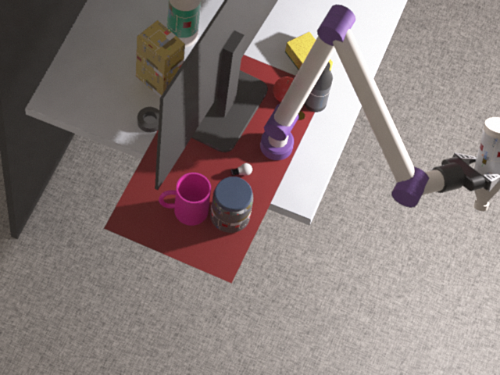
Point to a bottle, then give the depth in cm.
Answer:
(488, 161), 306.7 cm

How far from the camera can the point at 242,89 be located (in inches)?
138.32

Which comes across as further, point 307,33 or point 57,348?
point 57,348

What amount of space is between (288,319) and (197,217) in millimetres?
799

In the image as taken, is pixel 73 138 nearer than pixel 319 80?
No

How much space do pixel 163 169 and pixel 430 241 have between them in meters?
1.173

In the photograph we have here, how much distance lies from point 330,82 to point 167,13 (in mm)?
427

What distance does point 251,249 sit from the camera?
411.4 cm

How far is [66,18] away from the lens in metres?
3.713

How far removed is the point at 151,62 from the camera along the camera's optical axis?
340.5 cm

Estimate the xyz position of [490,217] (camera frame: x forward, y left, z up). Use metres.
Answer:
(4.226, -0.683, -0.085)

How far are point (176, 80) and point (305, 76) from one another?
0.984ft

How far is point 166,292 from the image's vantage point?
158.63 inches

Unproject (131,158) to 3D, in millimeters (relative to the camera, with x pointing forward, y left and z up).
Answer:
(4221, 336, 83)

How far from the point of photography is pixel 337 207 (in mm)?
4201

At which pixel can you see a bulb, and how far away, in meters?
[241,170], 3.393 meters

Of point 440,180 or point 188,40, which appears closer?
point 440,180

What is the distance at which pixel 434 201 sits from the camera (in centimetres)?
423.7

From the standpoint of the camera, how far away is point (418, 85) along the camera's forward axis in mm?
4423
